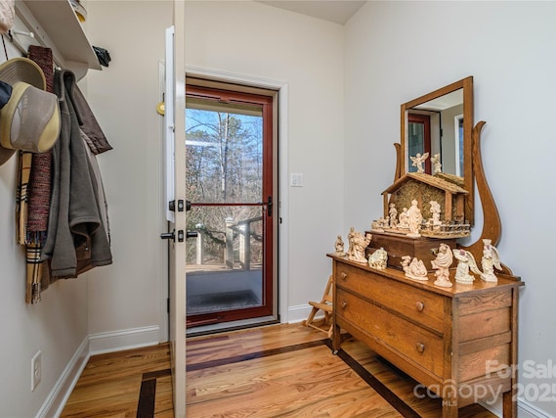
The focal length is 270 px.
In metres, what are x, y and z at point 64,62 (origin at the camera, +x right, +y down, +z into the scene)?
(-1.19, -0.82, 1.48)

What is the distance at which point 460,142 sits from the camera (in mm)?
1519

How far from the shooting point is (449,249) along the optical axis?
4.11 ft

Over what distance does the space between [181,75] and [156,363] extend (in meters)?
1.71

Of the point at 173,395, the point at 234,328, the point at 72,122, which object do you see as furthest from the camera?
the point at 234,328

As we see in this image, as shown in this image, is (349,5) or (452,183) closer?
(452,183)

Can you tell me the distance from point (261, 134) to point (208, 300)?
1533mm

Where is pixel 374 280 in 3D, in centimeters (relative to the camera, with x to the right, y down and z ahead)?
(55, 40, 154)

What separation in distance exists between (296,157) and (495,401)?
1942mm

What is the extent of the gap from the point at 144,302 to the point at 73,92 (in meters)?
1.40

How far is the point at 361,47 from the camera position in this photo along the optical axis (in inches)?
91.0

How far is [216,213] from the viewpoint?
2314 mm

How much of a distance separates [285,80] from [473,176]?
1.58 metres

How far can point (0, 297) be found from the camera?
92 centimetres

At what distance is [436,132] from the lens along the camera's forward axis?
1684 mm

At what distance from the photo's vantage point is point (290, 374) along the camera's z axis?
1628 millimetres

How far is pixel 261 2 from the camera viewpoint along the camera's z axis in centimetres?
221

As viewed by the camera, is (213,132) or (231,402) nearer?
(231,402)

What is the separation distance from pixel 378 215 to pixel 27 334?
6.95 ft

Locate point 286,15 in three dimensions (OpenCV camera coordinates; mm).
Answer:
(74, -1649, 2306)

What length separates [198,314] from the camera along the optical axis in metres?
2.26

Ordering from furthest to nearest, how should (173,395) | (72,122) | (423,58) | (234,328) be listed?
1. (234,328)
2. (423,58)
3. (173,395)
4. (72,122)

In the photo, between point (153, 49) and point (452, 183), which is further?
point (153, 49)
